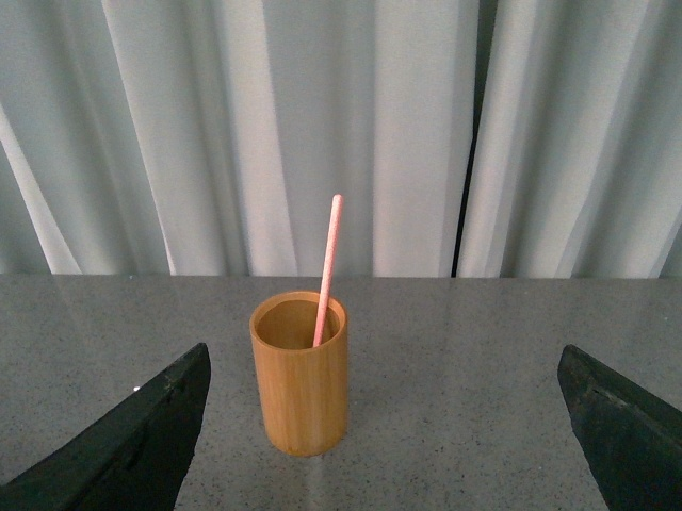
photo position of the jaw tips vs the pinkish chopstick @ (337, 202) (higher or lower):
lower
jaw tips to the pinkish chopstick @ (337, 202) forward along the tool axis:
26.2 cm
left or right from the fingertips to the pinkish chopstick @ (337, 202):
left
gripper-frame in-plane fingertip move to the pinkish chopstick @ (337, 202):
left: 1.3 cm, down: 6.9 cm
